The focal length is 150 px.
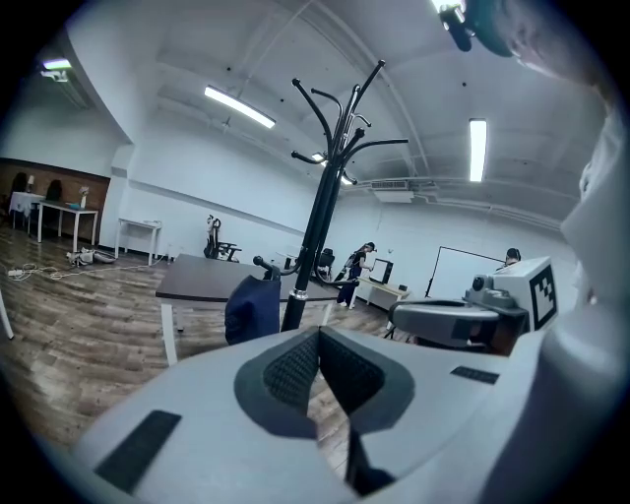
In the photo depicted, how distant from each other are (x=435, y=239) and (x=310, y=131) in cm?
361.1

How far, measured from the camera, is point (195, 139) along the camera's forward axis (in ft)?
7.11

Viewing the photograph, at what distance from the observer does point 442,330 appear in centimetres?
9.6

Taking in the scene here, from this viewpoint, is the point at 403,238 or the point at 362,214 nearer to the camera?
the point at 403,238

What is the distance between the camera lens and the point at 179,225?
8.111ft

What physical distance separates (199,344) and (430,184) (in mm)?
4191

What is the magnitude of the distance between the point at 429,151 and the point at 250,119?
356.5cm

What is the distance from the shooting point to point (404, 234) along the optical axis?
339.4 cm

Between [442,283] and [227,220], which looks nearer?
[442,283]

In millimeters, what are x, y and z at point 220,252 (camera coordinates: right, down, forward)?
(-1810, 23, 2565)

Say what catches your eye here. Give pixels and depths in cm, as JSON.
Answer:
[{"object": "bag", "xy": [253, 306], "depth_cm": 26.2}, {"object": "stand", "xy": [317, 226], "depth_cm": 37.3}]

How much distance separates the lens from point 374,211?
4099 mm

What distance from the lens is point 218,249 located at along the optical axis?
243.7 centimetres

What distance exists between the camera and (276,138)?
2.87 m

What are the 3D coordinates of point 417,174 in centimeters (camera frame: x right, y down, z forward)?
(230.5, -173.2, 274.4)

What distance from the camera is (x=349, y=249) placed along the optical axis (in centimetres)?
446.0

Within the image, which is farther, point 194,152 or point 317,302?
point 194,152

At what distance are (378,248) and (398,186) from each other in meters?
1.65
